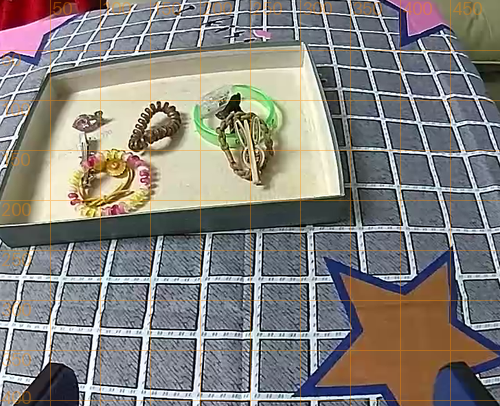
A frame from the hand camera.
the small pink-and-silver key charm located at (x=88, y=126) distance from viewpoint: 405 mm
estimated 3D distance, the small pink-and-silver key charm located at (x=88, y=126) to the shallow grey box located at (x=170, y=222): 165 mm
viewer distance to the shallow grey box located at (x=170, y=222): 318 mm
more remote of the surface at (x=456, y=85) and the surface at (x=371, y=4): the surface at (x=371, y=4)
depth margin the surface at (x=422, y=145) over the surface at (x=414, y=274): 81 mm
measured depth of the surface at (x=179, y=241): 331 mm
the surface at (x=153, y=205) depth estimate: 349 mm
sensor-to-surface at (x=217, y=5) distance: 555 mm
